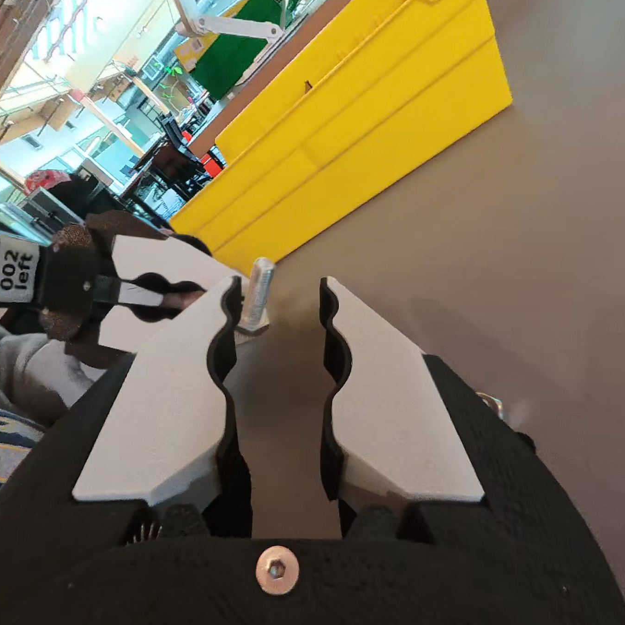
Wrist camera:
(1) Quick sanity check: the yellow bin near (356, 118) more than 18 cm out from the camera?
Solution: Yep.
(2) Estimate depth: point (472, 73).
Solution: It's about 26.1 cm away.
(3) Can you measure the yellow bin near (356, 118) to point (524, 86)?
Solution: Approximately 12.4 cm.
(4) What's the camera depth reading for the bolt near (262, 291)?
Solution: 16.1 cm from the camera.
